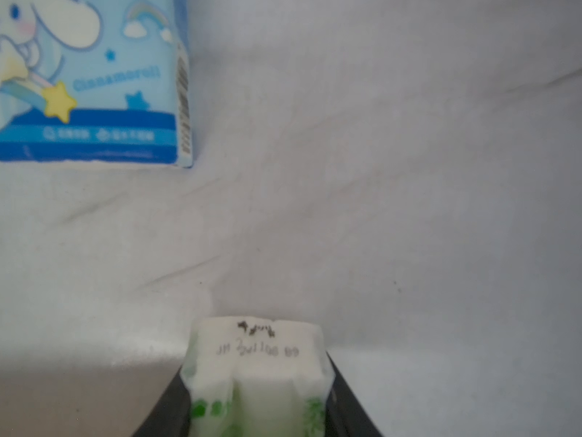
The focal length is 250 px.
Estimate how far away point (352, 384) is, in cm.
10.1
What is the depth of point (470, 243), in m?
0.095
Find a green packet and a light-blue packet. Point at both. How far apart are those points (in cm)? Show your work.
Green packet: pixel (256, 374), depth ≈ 6.8 cm
Light-blue packet: pixel (83, 65), depth ≈ 6.2 cm
Offset across the image ≈ 8.8 cm
Depth offset = 6.8 - 6.2 = 0.6 cm
Total distance = sqrt(offset across the image^2 + depth offset^2) = sqrt(8.8^2 + 0.6^2) = 8.8 cm
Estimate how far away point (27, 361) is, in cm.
9.8
